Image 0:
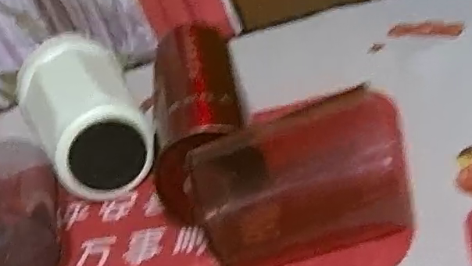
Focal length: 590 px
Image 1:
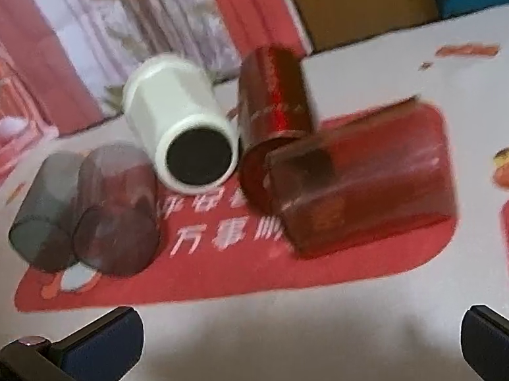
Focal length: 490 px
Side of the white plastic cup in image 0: left.
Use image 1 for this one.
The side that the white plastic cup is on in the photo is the left.
